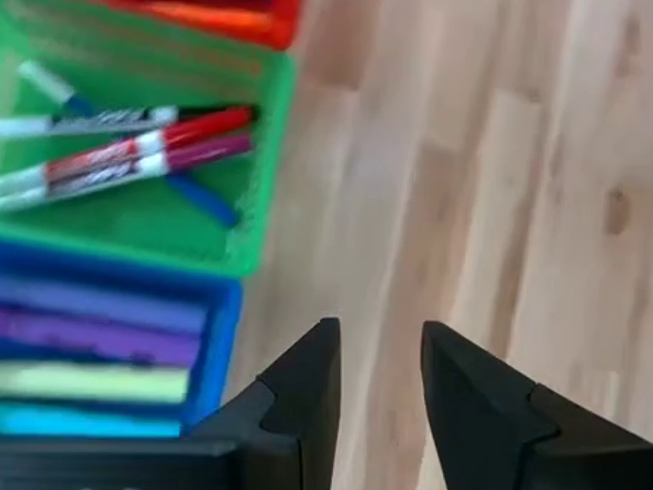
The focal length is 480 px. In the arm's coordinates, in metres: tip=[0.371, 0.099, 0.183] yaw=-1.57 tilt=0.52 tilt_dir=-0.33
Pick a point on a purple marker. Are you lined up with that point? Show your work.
Purple marker: pixel (126, 344)
Where the gripper would land: (310, 334)
Error right in the image ≈ -0.098 m
Error up in the image ≈ -0.004 m
Image right, in the arm's axes = (cos(yaw), sin(yaw)) = (cos(-1.57), sin(-1.57)) = (0.001, -1.000)
Image up, in the arm's axes = (-sin(yaw), cos(yaw)) = (1.000, 0.001)
Move = error right * image right + error up * image up = -0.098 * (0.001, -1.000) + (-0.004) * (1.000, 0.001) = (-0.004, 0.098) m
Target = tip + move = (0.371, 0.099) + (-0.004, 0.098) = (0.367, 0.197) m
Distance to move = sqrt((-0.004)^2 + 0.098^2) = 0.098 m
Lined up (within 0.02 m)? 0.098 >= 0.02, so no
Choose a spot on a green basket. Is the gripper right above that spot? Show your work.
Green basket: pixel (135, 60)
Where the gripper would land: (310, 334)
Error right in the image ≈ -0.098 m
Error up in the image ≈ 0.143 m
Image right, in the arm's axes = (cos(yaw), sin(yaw)) = (cos(-1.57), sin(-1.57)) = (0.001, -1.000)
Image up, in the arm's axes = (-sin(yaw), cos(yaw)) = (1.000, 0.001)
Move = error right * image right + error up * image up = -0.098 * (0.001, -1.000) + 0.143 * (1.000, 0.001) = (0.143, 0.098) m
Target = tip + move = (0.371, 0.099) + (0.143, 0.098) = (0.514, 0.197) m
Distance to move = sqrt(0.143^2 + 0.098^2) = 0.173 m
Lined up (within 0.02 m)? 0.173 >= 0.02, so no
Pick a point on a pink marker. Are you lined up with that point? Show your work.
Pink marker: pixel (162, 163)
Where the gripper would land: (310, 334)
Error right in the image ≈ -0.082 m
Error up in the image ≈ 0.088 m
Image right, in the arm's axes = (cos(yaw), sin(yaw)) = (cos(-1.57), sin(-1.57)) = (0.001, -1.000)
Image up, in the arm's axes = (-sin(yaw), cos(yaw)) = (1.000, 0.001)
Move = error right * image right + error up * image up = -0.082 * (0.001, -1.000) + 0.088 * (1.000, 0.001) = (0.088, 0.082) m
Target = tip + move = (0.371, 0.099) + (0.088, 0.082) = (0.459, 0.181) m
Distance to move = sqrt(0.088^2 + 0.082^2) = 0.120 m
Lined up (within 0.02 m)? 0.120 >= 0.02, so no
